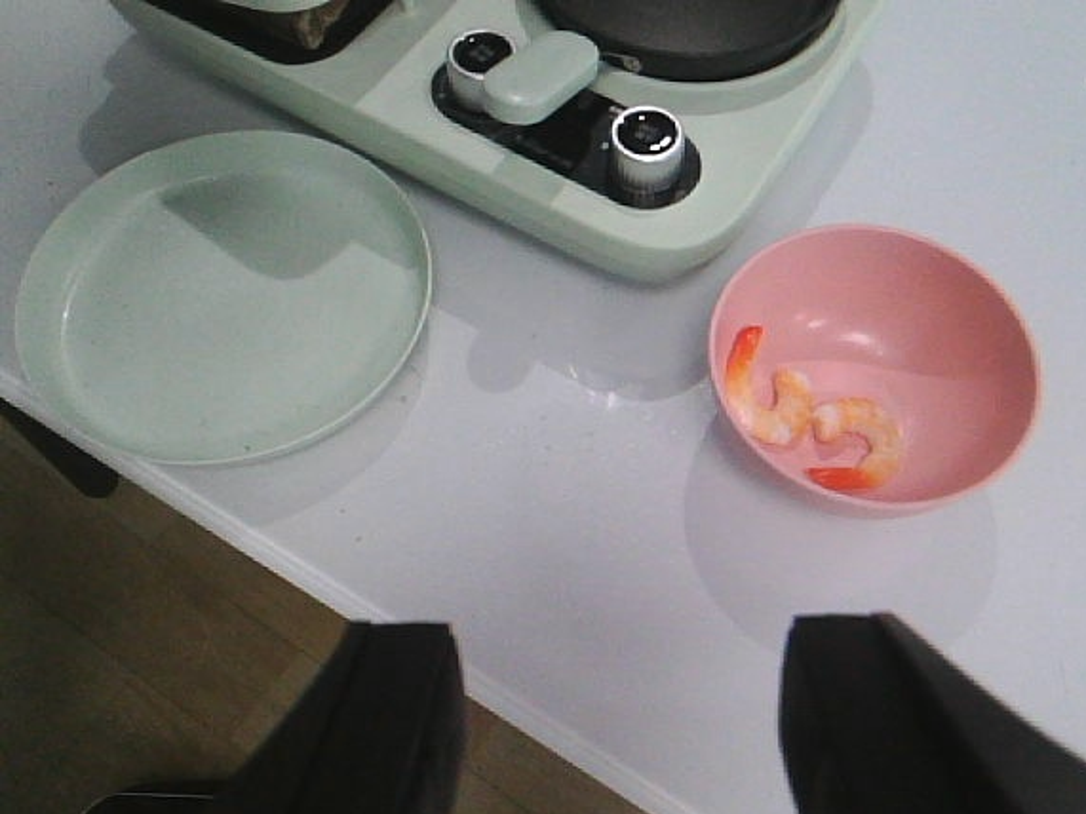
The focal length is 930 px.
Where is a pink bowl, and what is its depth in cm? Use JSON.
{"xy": [877, 312], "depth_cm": 42.7}
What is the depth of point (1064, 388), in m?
0.441
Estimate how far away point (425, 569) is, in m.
0.397
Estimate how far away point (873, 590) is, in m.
0.400
